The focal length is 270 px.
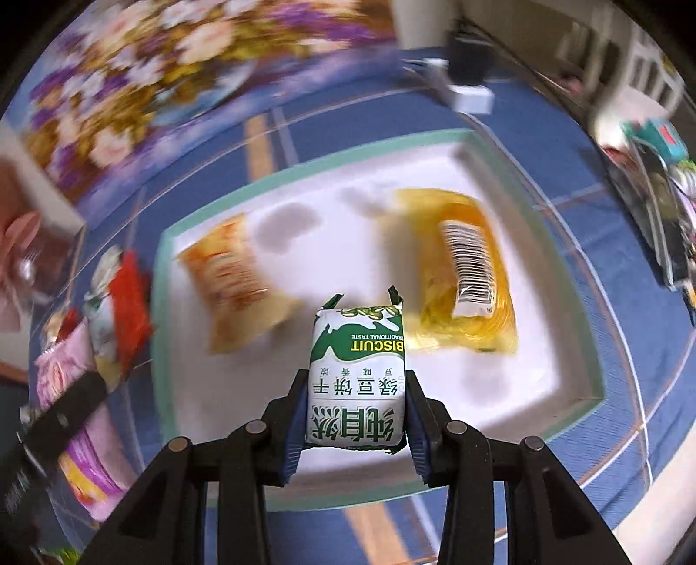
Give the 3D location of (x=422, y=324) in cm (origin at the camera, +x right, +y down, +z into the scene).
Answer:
(3.9, 1.0, 14.3)

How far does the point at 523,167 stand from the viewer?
19.3cm

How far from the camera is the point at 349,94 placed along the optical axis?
0.874 ft

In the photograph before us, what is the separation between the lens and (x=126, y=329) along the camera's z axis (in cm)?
16.7

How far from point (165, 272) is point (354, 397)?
20.4 centimetres

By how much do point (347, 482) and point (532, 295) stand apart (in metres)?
0.18

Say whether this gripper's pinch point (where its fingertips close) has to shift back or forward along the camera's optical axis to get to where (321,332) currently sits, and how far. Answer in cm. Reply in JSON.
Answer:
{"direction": "back", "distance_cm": 2.2}

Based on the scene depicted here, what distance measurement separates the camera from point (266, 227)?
211 millimetres

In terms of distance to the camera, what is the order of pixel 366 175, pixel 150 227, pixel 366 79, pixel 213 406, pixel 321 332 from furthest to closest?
pixel 366 79, pixel 150 227, pixel 366 175, pixel 213 406, pixel 321 332

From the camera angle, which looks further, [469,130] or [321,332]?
[469,130]

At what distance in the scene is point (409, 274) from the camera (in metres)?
0.18

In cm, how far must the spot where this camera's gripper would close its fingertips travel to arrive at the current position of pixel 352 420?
3.6

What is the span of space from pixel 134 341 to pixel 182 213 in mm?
162

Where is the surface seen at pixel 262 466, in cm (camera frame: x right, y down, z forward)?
(-2.5, 4.5, 6.2)

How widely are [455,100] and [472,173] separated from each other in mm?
119

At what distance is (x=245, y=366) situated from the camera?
178 mm

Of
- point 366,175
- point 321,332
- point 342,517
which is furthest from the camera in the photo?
point 366,175

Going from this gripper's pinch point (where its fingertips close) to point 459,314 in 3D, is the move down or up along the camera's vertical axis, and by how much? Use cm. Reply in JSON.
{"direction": "up", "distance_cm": 3.2}

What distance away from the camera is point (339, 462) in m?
0.15

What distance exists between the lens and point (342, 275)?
18.6 cm

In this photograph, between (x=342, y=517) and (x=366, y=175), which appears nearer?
(x=342, y=517)

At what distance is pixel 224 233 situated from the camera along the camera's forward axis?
0.545 feet

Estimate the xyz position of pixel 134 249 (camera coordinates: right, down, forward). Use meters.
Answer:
(-0.278, -0.072, 0.251)

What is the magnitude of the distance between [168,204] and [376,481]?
14.32 inches

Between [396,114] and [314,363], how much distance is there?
0.28m

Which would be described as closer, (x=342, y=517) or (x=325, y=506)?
(x=325, y=506)

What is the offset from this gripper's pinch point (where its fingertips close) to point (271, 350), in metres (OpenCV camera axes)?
(-0.057, -0.006, 0.049)
